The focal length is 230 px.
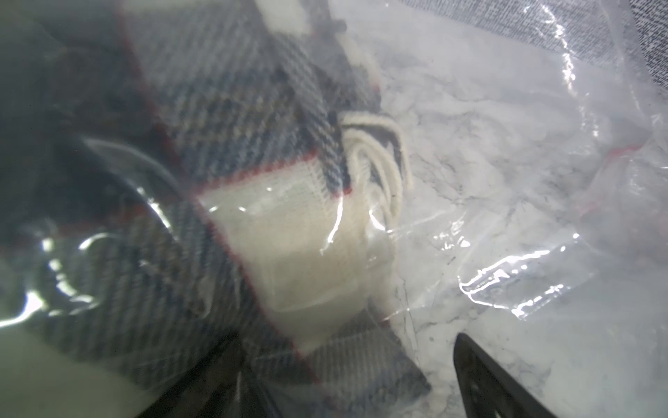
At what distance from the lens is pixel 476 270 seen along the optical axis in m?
0.154

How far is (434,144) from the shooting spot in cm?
17.6

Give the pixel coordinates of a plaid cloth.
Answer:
(235, 162)

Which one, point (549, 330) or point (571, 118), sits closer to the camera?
point (549, 330)

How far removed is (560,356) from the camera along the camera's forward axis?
0.479ft

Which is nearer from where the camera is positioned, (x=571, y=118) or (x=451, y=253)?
(x=451, y=253)

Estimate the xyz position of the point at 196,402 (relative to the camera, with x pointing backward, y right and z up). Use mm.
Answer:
(-68, -42, -52)

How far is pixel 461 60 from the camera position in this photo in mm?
210

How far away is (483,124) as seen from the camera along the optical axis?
193 mm

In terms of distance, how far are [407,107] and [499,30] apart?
5.80 inches

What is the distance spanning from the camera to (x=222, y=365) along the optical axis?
0.081 meters

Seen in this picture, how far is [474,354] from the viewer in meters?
0.080

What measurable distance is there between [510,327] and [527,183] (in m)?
0.105

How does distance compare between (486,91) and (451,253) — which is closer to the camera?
(451,253)

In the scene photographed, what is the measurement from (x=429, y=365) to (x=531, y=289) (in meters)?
0.090

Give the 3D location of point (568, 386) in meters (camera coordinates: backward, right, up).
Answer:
(-0.141, 0.139, -0.099)

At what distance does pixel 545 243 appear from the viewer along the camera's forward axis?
0.171m

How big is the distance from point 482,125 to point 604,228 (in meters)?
0.123
